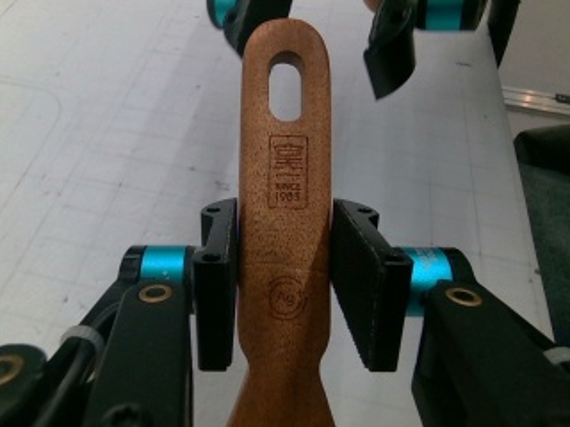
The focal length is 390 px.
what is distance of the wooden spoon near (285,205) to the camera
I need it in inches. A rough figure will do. 4 in
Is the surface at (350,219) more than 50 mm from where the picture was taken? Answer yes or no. yes
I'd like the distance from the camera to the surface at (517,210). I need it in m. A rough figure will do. 0.22 m
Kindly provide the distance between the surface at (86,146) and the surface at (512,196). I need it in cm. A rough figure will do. 24 cm
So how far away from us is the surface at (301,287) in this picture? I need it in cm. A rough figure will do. 9 cm
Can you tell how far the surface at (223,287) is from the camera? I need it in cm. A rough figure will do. 7 cm
